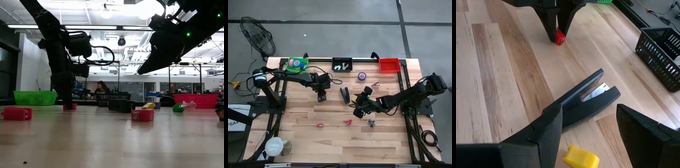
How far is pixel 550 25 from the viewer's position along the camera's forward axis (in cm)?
27.1

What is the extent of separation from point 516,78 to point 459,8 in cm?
20.5

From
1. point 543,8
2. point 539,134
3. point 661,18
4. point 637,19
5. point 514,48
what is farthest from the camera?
point 661,18

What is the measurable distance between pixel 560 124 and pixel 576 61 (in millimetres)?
206

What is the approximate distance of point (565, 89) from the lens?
0.803 feet

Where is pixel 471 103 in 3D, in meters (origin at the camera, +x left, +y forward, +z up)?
(0.124, 0.202, -0.025)

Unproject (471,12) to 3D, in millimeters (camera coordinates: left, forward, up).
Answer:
(191, 311, 142)

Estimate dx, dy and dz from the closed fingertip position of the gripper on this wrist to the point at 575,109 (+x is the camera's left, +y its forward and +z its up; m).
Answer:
(0.008, 0.084, -0.014)

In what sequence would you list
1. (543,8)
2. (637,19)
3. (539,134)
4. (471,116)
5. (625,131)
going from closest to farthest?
(539,134) < (625,131) < (471,116) < (543,8) < (637,19)

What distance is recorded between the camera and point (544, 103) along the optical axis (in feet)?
0.731

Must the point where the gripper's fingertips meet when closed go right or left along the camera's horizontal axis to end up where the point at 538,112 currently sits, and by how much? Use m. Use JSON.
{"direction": "left", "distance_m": 0.058}

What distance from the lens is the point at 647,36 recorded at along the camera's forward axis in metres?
0.306

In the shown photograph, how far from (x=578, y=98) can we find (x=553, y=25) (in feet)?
0.491

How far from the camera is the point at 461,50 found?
0.820 ft

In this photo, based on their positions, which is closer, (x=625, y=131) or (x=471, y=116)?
(x=625, y=131)

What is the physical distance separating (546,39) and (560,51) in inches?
1.66

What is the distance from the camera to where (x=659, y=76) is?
0.306 m

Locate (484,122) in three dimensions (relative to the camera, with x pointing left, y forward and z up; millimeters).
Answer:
(102, 191, -47)

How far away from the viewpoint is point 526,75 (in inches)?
9.67

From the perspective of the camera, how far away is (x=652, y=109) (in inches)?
10.09

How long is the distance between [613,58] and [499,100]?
23.0cm

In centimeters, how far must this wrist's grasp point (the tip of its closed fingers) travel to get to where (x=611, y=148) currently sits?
12.3

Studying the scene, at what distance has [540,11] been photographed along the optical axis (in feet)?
0.795

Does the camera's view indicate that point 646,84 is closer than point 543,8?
No

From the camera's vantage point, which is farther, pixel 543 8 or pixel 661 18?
pixel 661 18

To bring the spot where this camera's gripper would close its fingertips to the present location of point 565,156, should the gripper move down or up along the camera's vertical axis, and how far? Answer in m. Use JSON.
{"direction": "down", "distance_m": 0.064}

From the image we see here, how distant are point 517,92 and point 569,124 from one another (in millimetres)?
94
